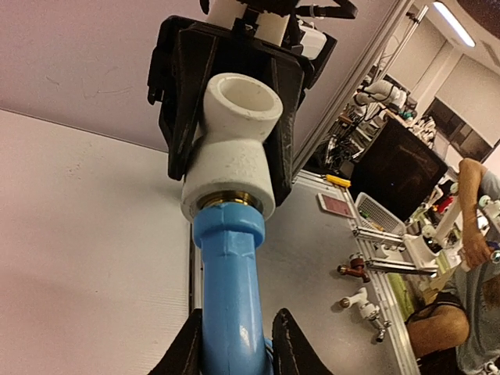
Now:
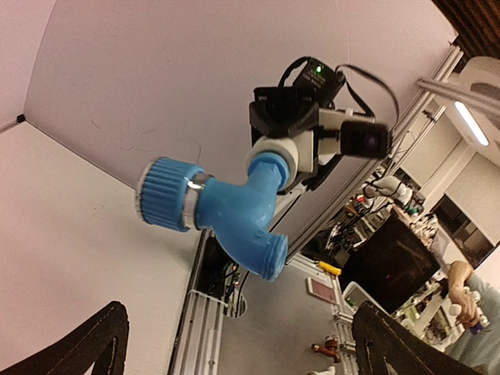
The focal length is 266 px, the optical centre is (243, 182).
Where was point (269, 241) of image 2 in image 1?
moved
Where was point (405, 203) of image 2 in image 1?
[400, 106]
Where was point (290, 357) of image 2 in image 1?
[317, 285]
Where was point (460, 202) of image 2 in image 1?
[452, 105]
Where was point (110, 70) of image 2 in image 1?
[54, 17]
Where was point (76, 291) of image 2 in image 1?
[67, 268]
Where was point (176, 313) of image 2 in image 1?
[184, 263]
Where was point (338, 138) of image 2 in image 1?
moved
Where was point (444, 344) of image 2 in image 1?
[457, 247]
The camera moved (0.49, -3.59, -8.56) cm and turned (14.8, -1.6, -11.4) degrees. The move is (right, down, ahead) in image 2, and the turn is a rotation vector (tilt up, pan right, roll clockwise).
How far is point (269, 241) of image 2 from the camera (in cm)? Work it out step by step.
Match in image 1: it moved, so can't triangulate
Estimated depth ≈ 11.0 cm
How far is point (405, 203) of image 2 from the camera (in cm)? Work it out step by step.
Match in image 1: (400, 106)
Lens distortion: too large to triangulate
Estimated depth ≈ 181.6 cm
